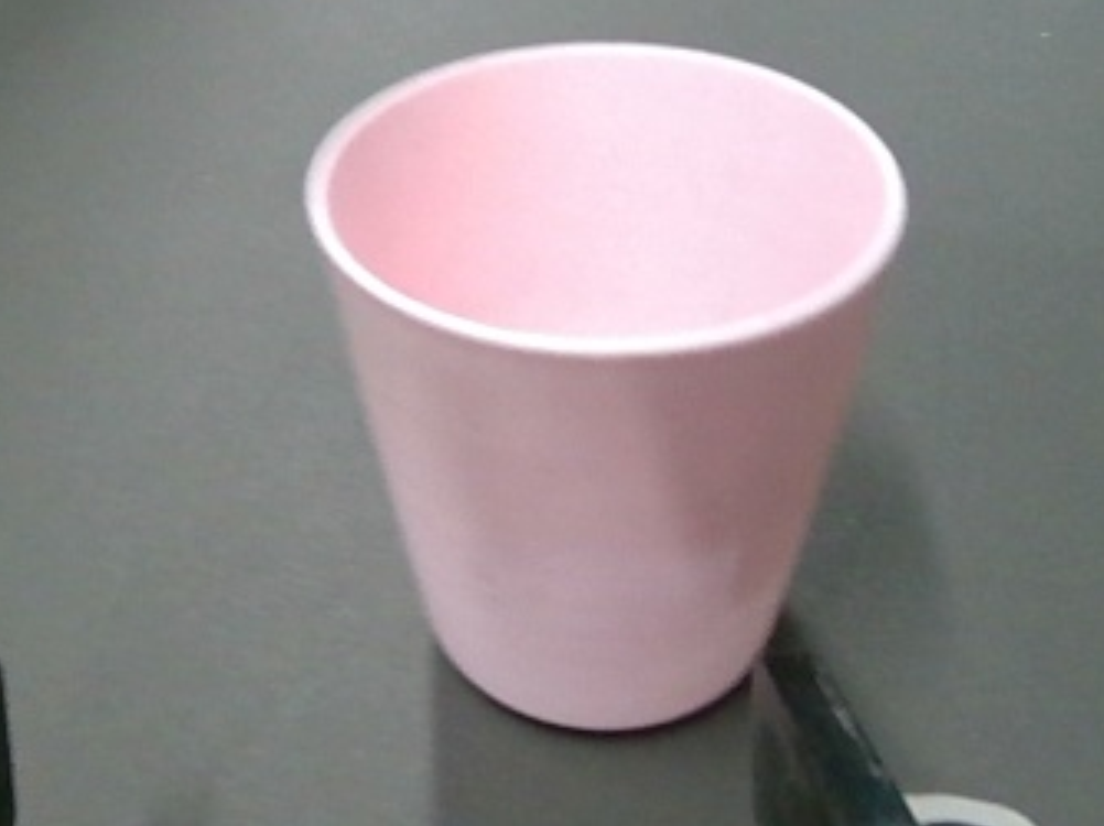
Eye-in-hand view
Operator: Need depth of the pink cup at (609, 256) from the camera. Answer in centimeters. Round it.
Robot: 21
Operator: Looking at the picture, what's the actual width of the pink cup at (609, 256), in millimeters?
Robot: 67
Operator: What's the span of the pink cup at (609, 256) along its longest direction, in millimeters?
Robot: 98
